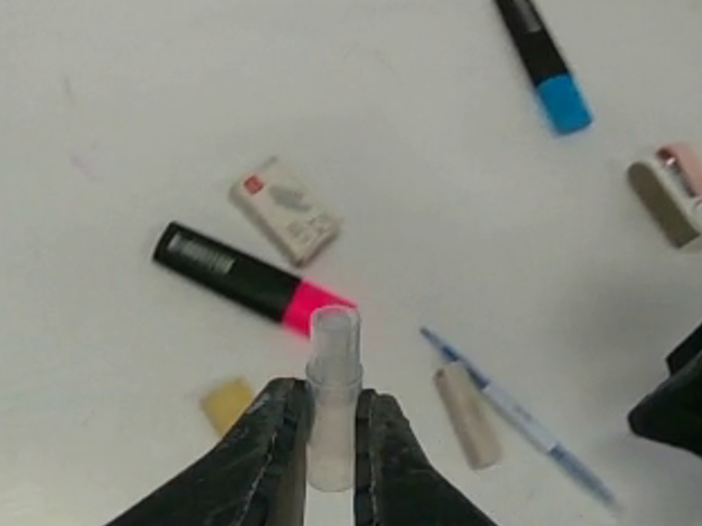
(1) So how far away from us is the surface at (149, 306) in this picture? Report lengths in meters. Digits only.
Solution: 0.440
(2) Could you estimate how far the surface at (559, 198) is from the camera? Report lengths in meters. Digits only.
Solution: 0.533
(3) What's the distance from my viewpoint to the surface at (545, 385)? Report lengths in meters. Digits only.
Solution: 0.483
(4) Is the surface at (145, 277) more than 0.3m from where the picture was taken?
Solution: yes
(5) How far away from the viewer does the surface at (23, 437) sit? Report lengths in meters. Digits only.
Solution: 0.401
(6) How much distance lies between the surface at (145, 277) and the surface at (23, 437), point to point? Report lengths in meters. Digits only.
Solution: 0.096
(7) Looking at this photo, would you say the surface at (239, 250) is nearer to the camera than the surface at (462, 142)?
Solution: yes
